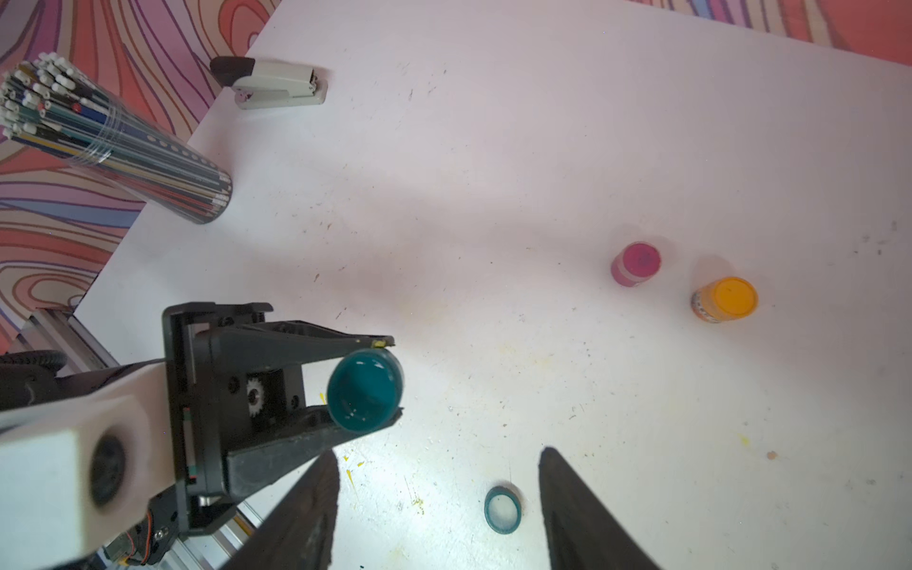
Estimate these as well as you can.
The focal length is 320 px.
1. If a pointer moved straight across the picture from right to left, would it pass the yellow-lidded round paint jar at <726, 299> before the teal lid at <365, 381>?
yes
2. Suppose scene points in front of the lens get negative z values. Which object's z is the minimum of the two, the yellow-lidded round paint jar at <726, 299> or the teal lid at <365, 381>?
the yellow-lidded round paint jar
3. If this image were rotated a full 360 degrees, on which side of the yellow-lidded round paint jar at <726, 299> would the teal lid at <365, 381> be, right or left?
left
